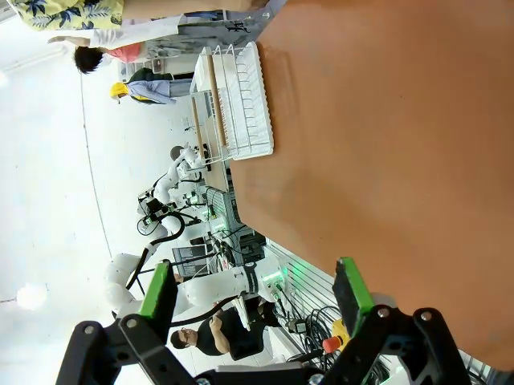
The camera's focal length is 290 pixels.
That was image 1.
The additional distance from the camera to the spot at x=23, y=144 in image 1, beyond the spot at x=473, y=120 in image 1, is 371cm.
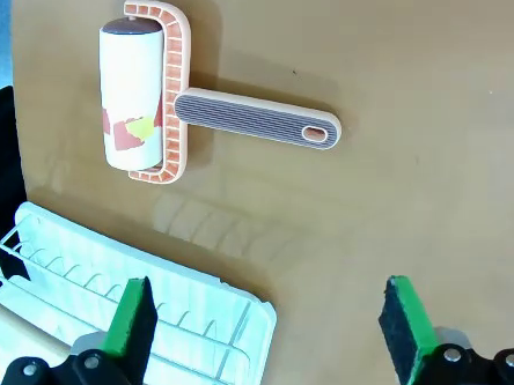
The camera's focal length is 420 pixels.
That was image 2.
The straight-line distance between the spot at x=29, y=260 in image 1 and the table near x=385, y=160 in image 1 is 577cm.
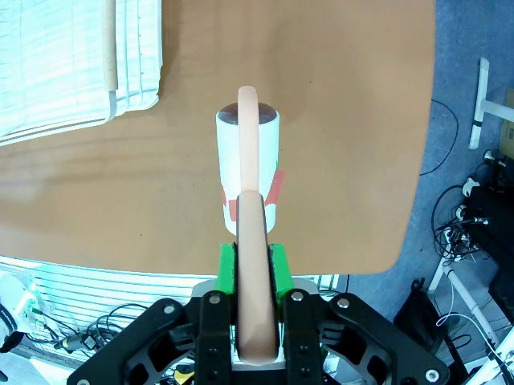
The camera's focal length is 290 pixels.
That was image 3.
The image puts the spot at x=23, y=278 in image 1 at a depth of 397cm.
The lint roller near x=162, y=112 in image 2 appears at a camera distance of 28cm.
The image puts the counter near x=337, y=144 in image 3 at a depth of 40cm.
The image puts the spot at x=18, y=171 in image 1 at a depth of 396cm.
